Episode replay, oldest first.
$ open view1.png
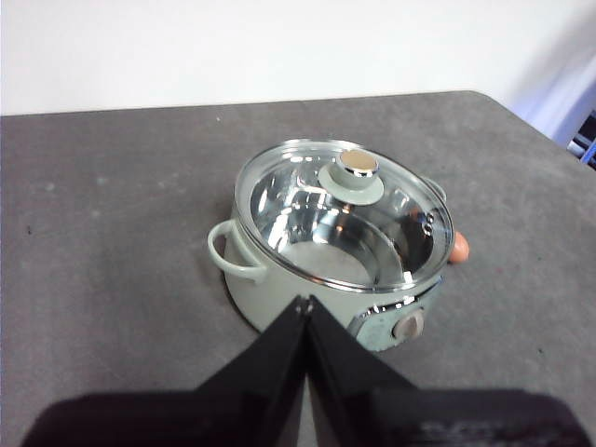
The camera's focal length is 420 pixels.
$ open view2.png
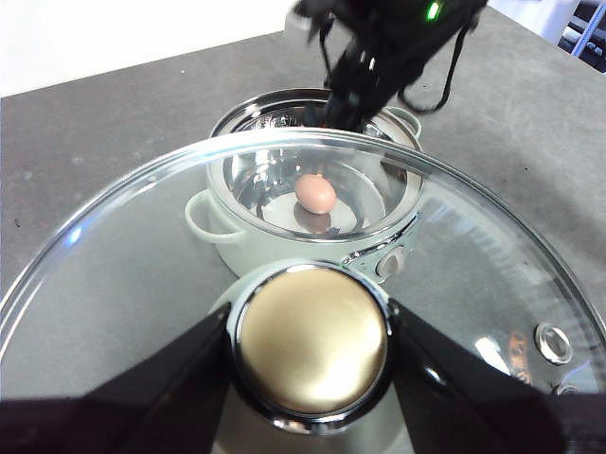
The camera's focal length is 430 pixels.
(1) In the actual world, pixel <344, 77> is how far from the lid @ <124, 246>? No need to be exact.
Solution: 331 mm
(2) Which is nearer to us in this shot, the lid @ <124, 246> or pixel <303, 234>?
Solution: pixel <303, 234>
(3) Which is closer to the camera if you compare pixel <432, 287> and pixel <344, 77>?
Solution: pixel <344, 77>
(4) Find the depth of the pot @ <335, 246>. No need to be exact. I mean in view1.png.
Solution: 569 mm
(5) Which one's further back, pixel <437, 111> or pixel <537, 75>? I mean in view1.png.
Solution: pixel <537, 75>
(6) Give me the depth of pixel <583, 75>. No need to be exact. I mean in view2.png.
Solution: 861 mm
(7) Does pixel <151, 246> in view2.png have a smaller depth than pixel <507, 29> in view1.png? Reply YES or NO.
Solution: YES
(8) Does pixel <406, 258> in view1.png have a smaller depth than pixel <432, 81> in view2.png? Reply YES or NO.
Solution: YES
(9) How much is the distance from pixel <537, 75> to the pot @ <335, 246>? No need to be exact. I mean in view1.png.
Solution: 1035 mm
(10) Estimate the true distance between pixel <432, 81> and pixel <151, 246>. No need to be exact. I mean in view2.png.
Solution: 589 mm
